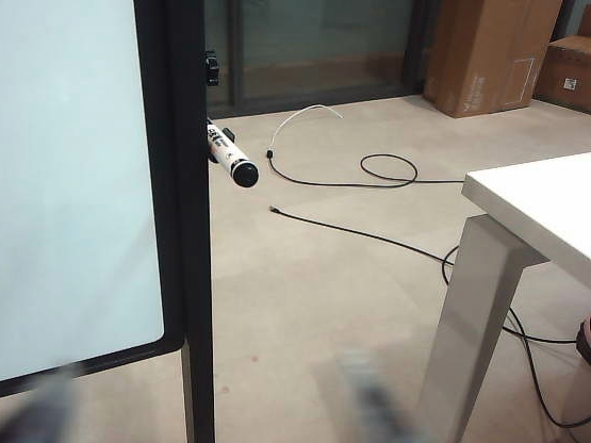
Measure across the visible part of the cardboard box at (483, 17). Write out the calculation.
Physical size: about 62.1 cm
Edge pixels: (438, 8), (552, 31)
Size in the image = sqrt((552 - 438)^2 + (31 - 8)^2) = 116 px
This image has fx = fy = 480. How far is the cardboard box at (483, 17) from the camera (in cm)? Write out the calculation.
Depth = focal length * physical size / size in the image = 480 * 62.1 / 116 = 257.0 cm
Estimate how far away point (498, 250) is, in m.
0.464
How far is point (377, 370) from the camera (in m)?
1.217
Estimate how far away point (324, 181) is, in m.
2.060
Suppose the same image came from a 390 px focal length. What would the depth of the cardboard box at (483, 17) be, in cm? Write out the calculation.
Depth = focal length * physical size / size in the image = 390 * 62.1 / 116 = 208.8 cm
